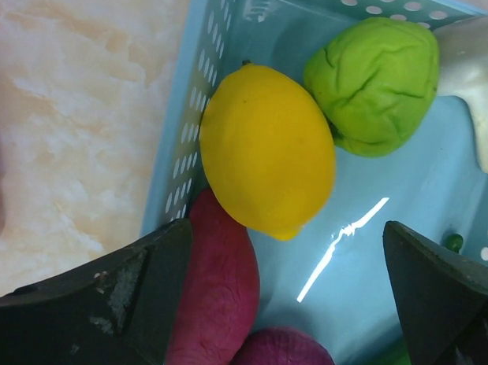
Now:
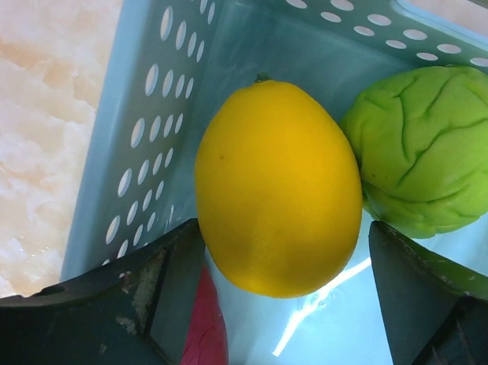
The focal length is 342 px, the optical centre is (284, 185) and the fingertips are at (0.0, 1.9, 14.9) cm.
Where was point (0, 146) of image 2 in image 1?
[70, 103]
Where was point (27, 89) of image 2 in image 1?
[93, 55]
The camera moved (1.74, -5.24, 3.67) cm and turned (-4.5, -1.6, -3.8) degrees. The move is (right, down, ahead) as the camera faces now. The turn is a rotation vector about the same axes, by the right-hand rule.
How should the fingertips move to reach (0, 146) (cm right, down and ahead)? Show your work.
Same point in image 1: (70, 103)
Lens distortion: small
With the camera's turn undone = (70, 103) rotated by (4.5, 1.6, 3.8) degrees = (85, 62)
Parallax in x = 85 - 0 = 85 px
Pixels from centre = 85 - 284 = -199 px
Depth = (focal length · move right - pixels from centre · move ahead) / parallax = (342 · 1.74 - (-199) · 3.67) / 85 = (595.08 - (-730.33)) / 85 = 1325.41 / 85 = 15.6 cm
Right of the camera ≈ -13.2 cm
Down from the camera ≈ -1.8 cm
From the fingertips = (right, down, depth) - fingertips = (-13.2, -1.8, 15.6) - (0.0, 1.9, 14.9) = (-13.2, -3.7, 0.7) cm
Is that point where the fingertips would close? no
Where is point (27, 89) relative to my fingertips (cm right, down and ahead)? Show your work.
Same point in image 1: (93, 55)
Lens distortion: small
With the camera's turn undone = (93, 55) rotated by (4.5, 1.6, 3.8) degrees = (109, 13)
Parallax in x = 109 - 27 = 82 px
Pixels from centre = 109 - 284 = -175 px
Depth = (focal length · move right - pixels from centre · move ahead) / parallax = (342 · 1.74 - (-175) · 3.67) / 82 = (595.08 - (-642.25)) / 82 = 1237.33 / 82 = 15.1 cm
Right of the camera ≈ -11.5 cm
Down from the camera ≈ -4.3 cm
From the fingertips = (right, down, depth) - fingertips = (-11.5, -4.3, 15.1) - (0.0, 1.9, 14.9) = (-11.5, -6.2, 0.2) cm
Is that point where the fingertips would close? no
